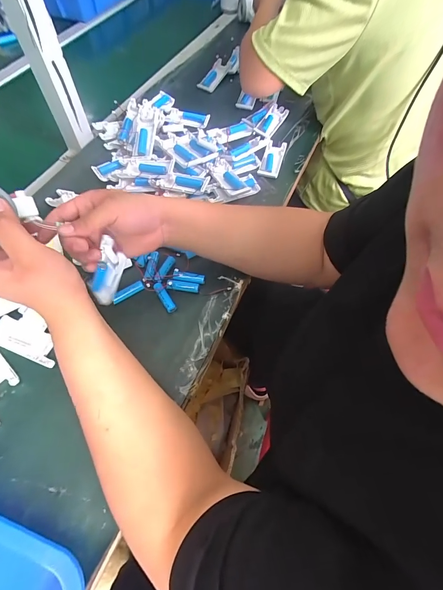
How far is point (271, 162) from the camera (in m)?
0.584
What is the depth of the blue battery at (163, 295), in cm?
44.6
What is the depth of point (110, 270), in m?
0.374
